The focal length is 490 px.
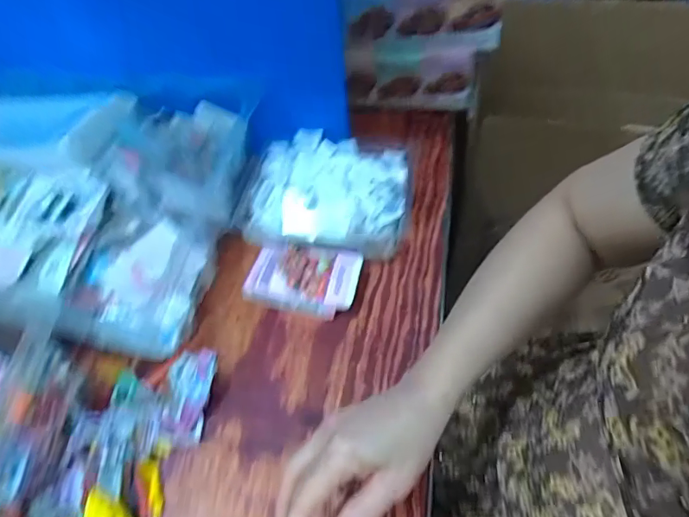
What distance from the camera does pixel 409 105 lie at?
0.79 meters

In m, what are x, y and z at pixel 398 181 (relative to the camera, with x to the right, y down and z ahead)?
(0.068, -0.097, 0.618)

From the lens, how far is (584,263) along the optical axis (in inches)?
15.06

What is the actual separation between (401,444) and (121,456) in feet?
0.90

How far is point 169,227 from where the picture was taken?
524mm

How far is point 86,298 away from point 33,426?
129 millimetres

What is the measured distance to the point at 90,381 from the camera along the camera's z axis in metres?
0.50

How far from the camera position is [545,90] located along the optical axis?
34.62 inches

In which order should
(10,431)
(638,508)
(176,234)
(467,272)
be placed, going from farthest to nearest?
(467,272) > (176,234) > (10,431) > (638,508)

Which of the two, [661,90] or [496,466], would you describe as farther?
[661,90]

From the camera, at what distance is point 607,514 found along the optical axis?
12.66 inches

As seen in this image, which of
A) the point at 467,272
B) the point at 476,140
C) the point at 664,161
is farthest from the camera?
the point at 467,272

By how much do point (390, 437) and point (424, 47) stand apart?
1.787 feet

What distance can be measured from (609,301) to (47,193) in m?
0.65

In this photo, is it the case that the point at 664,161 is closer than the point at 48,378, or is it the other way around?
the point at 664,161

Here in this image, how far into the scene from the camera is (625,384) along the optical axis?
254mm

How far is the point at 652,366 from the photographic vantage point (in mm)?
239

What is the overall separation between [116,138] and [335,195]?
26.7cm

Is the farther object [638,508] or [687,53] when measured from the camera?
[687,53]

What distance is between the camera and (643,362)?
245 millimetres

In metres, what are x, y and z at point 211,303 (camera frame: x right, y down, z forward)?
(-0.157, 0.053, 0.578)

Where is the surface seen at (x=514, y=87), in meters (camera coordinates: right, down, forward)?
(0.281, -0.282, 0.807)

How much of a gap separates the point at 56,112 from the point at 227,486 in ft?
1.62
